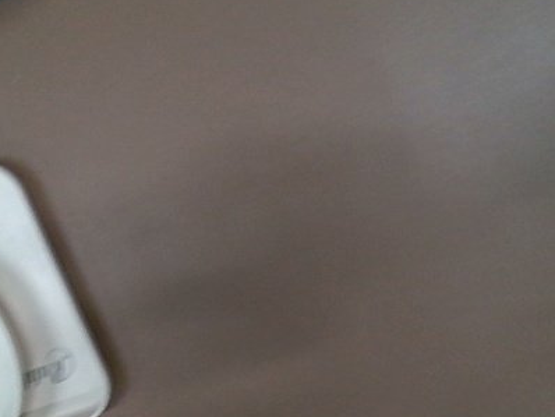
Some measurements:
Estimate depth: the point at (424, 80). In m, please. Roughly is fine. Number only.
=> 0.35
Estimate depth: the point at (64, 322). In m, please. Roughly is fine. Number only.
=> 0.41
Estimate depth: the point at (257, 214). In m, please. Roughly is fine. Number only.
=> 0.38
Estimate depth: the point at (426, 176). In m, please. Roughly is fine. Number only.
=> 0.36
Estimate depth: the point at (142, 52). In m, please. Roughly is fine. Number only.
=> 0.38
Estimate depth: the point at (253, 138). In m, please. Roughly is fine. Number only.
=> 0.37
